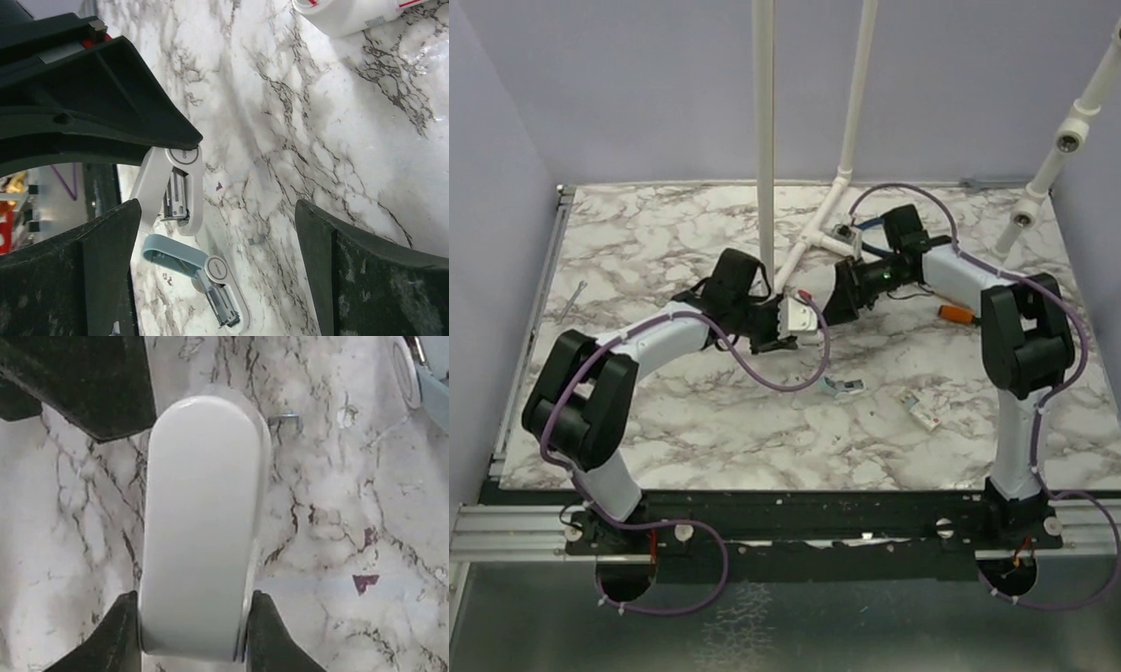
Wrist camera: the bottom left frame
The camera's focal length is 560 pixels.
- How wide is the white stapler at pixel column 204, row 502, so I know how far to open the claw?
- 2.4 cm
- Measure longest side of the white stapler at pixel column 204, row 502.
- 5.9 cm
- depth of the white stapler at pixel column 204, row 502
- 11.2 cm
